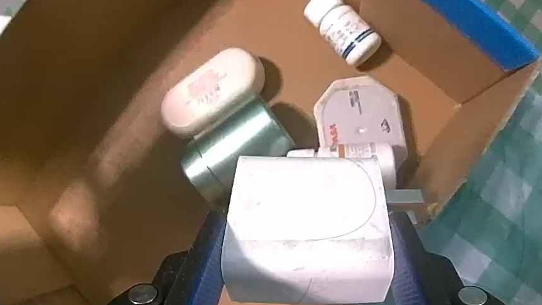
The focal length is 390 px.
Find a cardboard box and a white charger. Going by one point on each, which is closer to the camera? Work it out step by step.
Cardboard box: pixel (85, 70), depth ≈ 25.2 cm
White charger: pixel (308, 230), depth ≈ 11.3 cm
Depths: 11.3 < 25.2
Closer to the camera: white charger
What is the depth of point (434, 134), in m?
0.252
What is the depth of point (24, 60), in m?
0.193
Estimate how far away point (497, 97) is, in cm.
16.9
